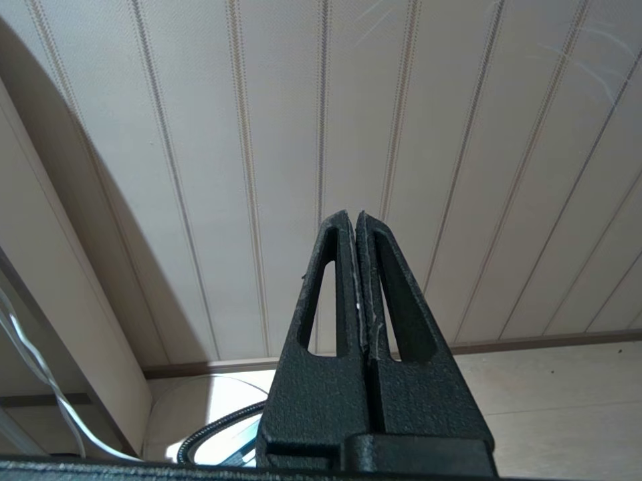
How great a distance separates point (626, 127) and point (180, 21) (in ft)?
2.594

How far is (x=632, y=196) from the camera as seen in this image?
0.918m

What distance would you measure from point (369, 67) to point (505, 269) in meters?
0.621

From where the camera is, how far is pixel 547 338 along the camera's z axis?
1.270 m

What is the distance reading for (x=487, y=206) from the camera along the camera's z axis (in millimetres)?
889

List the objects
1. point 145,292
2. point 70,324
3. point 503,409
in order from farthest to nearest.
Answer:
1. point 503,409
2. point 145,292
3. point 70,324

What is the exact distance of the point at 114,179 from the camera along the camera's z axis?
752 millimetres

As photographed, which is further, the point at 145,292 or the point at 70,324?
the point at 145,292

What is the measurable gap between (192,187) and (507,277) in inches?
30.22

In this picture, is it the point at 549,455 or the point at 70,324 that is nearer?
the point at 70,324

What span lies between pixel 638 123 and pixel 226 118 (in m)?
0.743

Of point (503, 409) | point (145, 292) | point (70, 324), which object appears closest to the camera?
point (70, 324)

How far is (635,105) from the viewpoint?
76.4cm

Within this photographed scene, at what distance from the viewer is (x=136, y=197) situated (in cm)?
78.3

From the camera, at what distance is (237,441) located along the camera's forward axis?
1.015m

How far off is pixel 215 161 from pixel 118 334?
0.479 m

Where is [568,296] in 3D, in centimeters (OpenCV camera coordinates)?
(65.2, 14.8, 114.1)

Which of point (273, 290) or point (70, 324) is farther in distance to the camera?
point (273, 290)

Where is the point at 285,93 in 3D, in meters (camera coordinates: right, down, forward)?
(-0.059, -0.234, 0.684)

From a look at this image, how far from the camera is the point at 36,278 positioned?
2.025ft

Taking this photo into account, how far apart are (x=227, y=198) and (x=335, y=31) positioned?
354mm

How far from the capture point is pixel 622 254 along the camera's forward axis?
41.30 inches

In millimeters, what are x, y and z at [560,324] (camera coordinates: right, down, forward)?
(684, 241, 1237)
